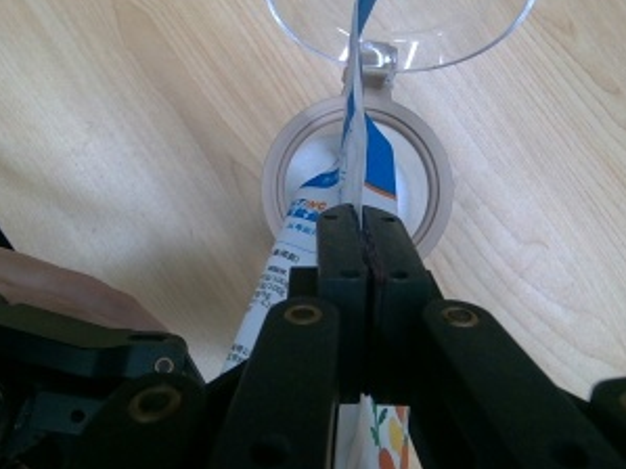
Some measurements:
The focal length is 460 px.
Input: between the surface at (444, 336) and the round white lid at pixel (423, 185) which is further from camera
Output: The round white lid at pixel (423, 185)
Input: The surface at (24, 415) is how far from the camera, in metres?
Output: 0.117m
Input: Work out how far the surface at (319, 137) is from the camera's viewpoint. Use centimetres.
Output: 19.0cm
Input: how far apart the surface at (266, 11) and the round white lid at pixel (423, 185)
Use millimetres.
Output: 168mm
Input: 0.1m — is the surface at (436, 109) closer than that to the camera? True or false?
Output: False
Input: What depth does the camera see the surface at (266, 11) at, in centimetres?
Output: 28.0cm
